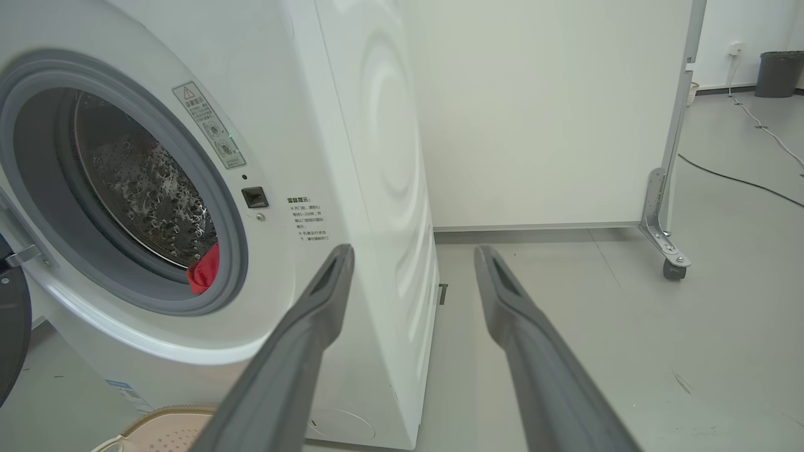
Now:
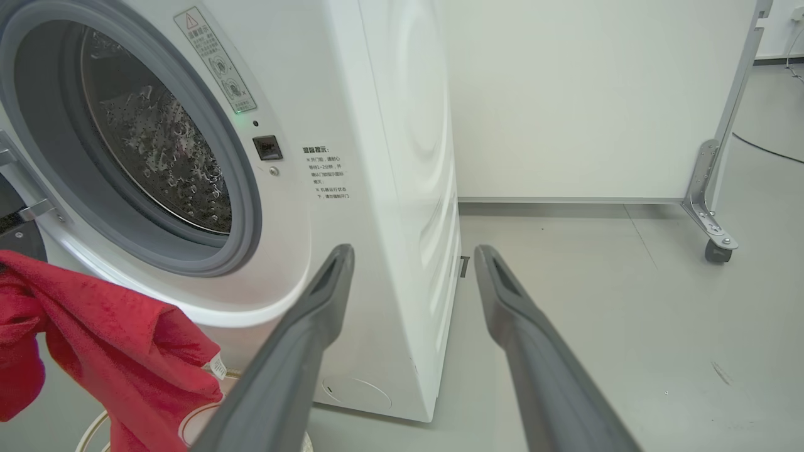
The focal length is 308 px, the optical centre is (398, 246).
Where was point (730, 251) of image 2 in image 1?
[684, 268]
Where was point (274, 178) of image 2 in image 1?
[260, 223]
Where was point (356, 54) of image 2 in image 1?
[332, 121]
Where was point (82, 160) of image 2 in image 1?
[71, 206]
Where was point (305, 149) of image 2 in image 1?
[289, 200]
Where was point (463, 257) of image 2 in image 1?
[442, 285]
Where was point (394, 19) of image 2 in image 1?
[365, 84]
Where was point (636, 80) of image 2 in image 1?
[586, 120]
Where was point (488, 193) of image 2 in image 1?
[462, 223]
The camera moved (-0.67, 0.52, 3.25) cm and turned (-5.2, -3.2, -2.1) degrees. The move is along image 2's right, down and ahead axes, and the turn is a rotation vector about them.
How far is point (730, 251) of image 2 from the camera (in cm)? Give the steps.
In image 1: (684, 268)
Lens distortion: too large to triangulate
Depth by eye ≈ 59.8 cm
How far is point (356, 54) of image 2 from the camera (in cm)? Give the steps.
In image 1: (332, 121)
Lens distortion: small
Without the rotation = (332, 121) rotated by (5.2, 3.2, 2.1) degrees = (353, 86)
Disparity in y = 86 - 54 = 32 px
Pixels from centre = 86 - 246 = -160 px
Depth = (focal length × move down - pixels from centre × move ahead) / disparity = (308 × 0.52 - (-160) × 3.25) / 32 = (160.16 - (-520)) / 32 = 680.16 / 32 = 21.3 cm
